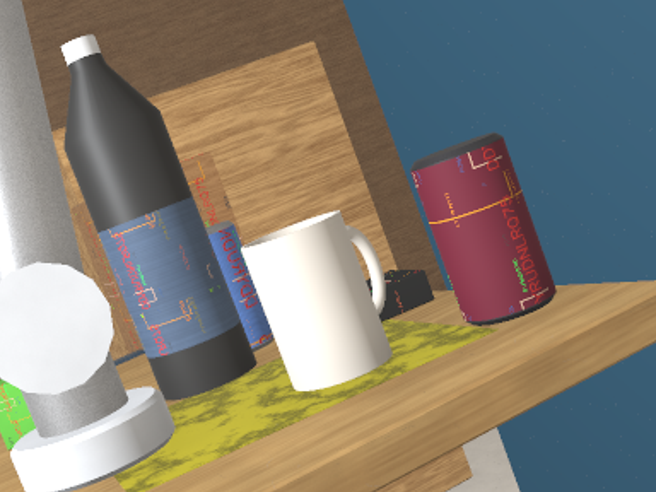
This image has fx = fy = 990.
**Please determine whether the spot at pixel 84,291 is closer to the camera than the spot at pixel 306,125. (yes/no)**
yes

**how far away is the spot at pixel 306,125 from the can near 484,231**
174.3 centimetres

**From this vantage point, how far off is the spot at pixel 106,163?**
79.2 centimetres

